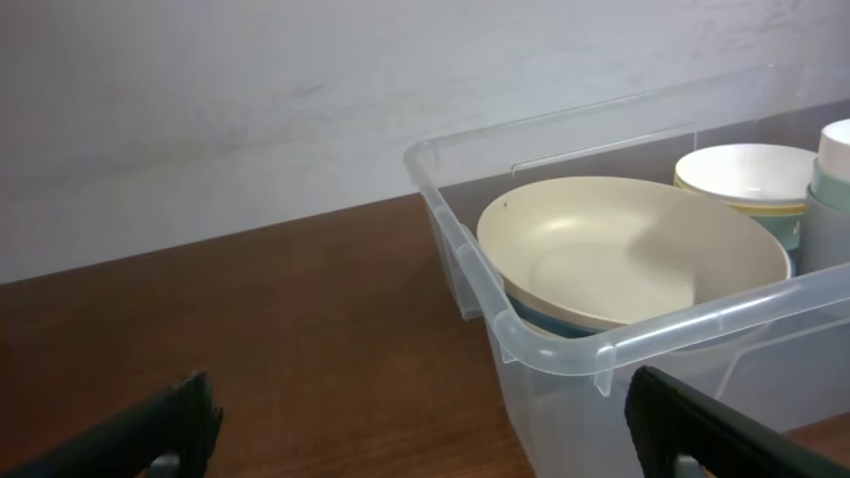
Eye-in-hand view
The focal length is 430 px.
For the fingertips to be even with the container at (753, 345), the arm must advance 0.069 meters.
Measured against the claw, the container at (753, 345) lies right.
